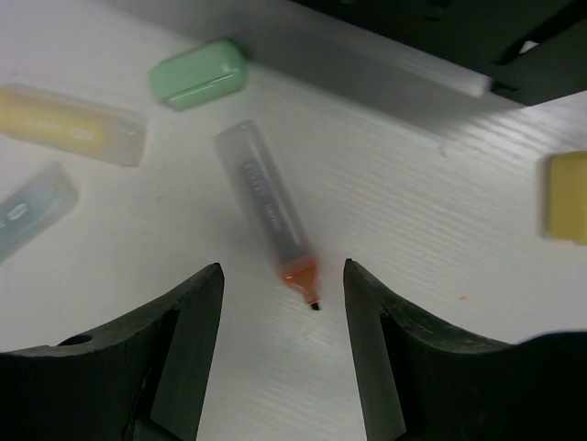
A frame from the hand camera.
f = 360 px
Determine if the end effector, advanced 32mm along its pointing direction, would still be short of the orange marker at (x=243, y=151).
Answer:
Yes.
Before grasping the orange marker at (x=243, y=151), does the gripper need to go left?
Answer:
Yes.
Check whether the yellow marker at (x=35, y=115) sits less than 300mm away from the jaw tips.
Answer:
Yes.
